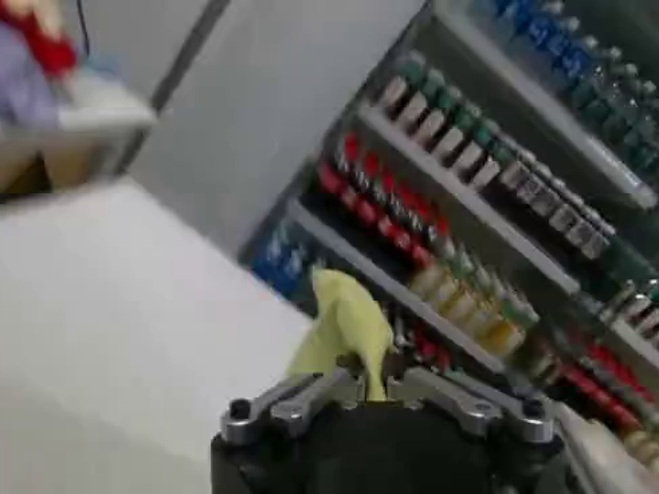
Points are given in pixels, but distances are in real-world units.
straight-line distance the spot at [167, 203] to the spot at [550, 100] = 1.5 meters
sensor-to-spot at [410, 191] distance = 1.5 meters
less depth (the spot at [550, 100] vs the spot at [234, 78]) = The spot at [550, 100]
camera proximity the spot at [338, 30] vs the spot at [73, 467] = The spot at [73, 467]
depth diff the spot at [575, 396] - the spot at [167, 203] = -0.5 meters
